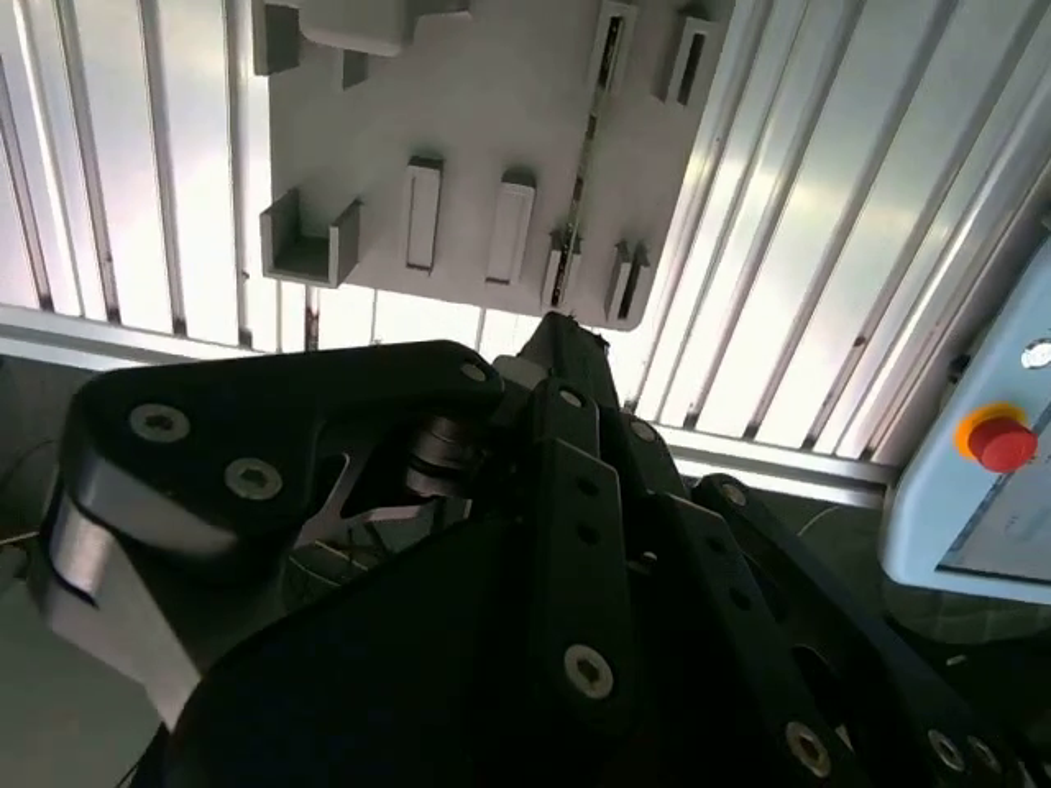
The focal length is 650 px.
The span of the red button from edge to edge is 0.030 metres.
